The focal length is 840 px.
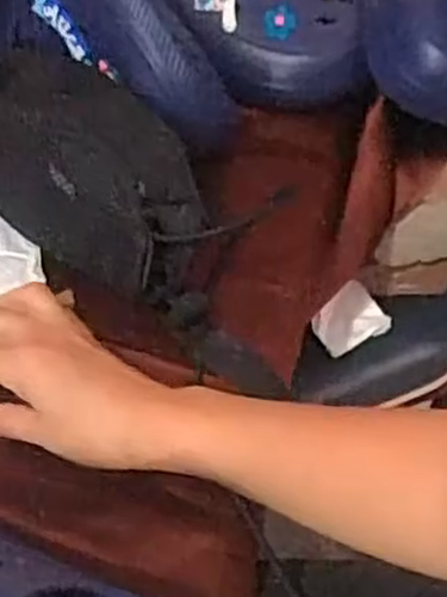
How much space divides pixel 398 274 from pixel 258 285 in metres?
0.241

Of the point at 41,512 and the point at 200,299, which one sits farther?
the point at 200,299

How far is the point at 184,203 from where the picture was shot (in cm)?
53.5

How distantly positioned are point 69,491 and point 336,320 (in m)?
0.356

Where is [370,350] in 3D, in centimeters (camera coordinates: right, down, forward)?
(12.8, 4.7, 75.7)

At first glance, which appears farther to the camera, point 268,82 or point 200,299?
point 268,82

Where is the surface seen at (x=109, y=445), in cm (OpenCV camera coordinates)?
(-6.1, 7.8, 44.0)

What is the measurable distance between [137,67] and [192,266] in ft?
0.507

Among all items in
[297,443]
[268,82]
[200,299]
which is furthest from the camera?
[268,82]

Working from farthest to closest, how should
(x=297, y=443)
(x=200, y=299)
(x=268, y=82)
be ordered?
(x=268, y=82), (x=200, y=299), (x=297, y=443)

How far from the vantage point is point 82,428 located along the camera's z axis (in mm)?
439

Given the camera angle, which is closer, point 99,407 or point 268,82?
point 99,407

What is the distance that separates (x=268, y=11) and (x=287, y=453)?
0.379 meters

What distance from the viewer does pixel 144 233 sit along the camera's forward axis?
52.6 cm

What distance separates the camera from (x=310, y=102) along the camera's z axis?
689mm

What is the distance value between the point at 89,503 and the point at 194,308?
0.144 meters

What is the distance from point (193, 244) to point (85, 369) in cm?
12.5

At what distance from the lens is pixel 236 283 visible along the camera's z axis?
0.557 metres

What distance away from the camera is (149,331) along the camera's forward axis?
53.7 cm

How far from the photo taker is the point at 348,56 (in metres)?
0.679

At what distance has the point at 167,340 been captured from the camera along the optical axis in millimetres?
534

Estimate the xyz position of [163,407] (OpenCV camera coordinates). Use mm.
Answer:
(-31, 58, 442)

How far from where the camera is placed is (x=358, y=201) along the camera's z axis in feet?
2.325
